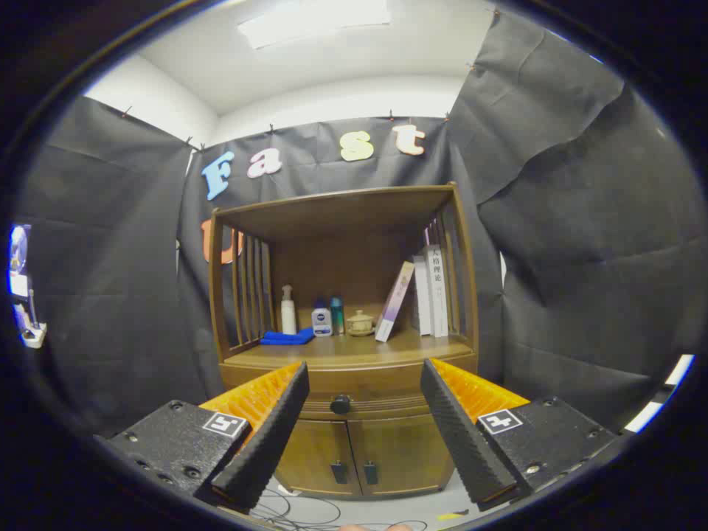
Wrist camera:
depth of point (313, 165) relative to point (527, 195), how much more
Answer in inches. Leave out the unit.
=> 23.3
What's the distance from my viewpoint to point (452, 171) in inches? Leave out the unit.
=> 46.8
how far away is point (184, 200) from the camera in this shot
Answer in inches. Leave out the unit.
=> 46.8
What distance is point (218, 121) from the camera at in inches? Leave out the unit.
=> 70.9
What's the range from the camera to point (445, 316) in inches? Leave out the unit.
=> 22.2
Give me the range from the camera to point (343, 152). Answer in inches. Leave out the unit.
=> 50.9
